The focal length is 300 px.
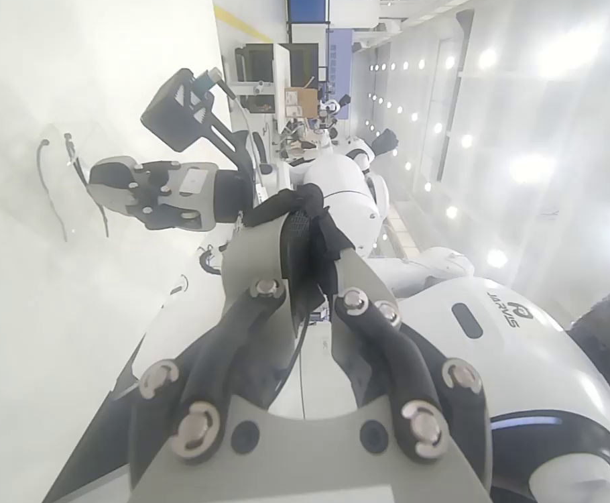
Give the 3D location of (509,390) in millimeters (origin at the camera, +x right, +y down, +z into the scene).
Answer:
(262, 173, 388)

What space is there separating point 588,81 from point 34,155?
5165mm

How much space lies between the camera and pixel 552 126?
3.77 meters

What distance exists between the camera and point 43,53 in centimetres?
27.0

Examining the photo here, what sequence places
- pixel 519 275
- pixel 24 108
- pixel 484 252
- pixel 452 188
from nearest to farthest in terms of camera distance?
pixel 24 108
pixel 519 275
pixel 484 252
pixel 452 188

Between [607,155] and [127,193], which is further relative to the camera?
[607,155]

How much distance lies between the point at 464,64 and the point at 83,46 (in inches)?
258.41

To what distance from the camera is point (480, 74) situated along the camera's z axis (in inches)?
186.58

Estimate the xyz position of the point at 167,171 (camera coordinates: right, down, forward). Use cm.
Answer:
(-13.9, -8.4, 30.4)

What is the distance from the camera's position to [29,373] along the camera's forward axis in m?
0.28

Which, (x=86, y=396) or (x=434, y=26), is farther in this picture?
(x=434, y=26)

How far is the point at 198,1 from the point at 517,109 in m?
5.29

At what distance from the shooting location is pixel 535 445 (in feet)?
1.24

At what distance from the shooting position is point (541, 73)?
3803mm

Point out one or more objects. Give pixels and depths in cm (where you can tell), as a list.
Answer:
- thin strand [301,341]
- box [56,137]: 28.9 cm

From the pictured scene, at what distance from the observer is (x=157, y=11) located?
0.44 metres

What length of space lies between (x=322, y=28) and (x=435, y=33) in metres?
2.25

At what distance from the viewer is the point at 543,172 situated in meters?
3.96
